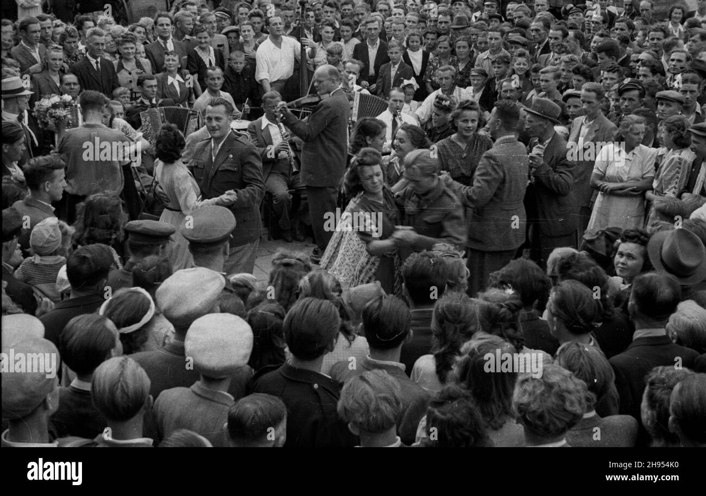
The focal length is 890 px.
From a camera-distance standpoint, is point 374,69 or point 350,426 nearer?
point 350,426

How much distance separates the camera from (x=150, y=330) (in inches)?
160

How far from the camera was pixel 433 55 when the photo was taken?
11.5m

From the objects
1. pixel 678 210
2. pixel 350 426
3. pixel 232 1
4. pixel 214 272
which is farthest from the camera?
pixel 232 1

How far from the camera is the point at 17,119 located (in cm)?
752

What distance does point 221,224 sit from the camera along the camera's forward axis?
5.05 m

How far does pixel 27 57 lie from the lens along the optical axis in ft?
32.7

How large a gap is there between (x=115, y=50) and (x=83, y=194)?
4457mm

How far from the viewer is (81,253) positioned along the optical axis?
433 centimetres

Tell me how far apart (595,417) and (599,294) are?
1144 millimetres

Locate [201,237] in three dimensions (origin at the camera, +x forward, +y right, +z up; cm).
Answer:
(497, -85, 6)

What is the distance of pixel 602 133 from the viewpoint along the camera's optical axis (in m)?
7.38

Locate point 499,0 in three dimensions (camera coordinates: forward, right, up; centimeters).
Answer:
(1402, 233, 393)

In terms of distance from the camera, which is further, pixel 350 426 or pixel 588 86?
pixel 588 86

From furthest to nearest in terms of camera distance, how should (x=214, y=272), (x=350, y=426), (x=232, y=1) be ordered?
1. (x=232, y=1)
2. (x=214, y=272)
3. (x=350, y=426)

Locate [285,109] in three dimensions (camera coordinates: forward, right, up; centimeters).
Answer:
(729, -56, 114)

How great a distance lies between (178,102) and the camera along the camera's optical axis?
10.1 metres

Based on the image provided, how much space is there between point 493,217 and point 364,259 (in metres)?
1.13

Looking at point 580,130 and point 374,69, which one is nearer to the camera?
point 580,130

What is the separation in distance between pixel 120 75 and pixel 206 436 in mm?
7782

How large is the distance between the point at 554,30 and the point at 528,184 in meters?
4.72

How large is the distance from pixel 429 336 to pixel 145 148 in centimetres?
464

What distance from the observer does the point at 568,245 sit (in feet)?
22.1
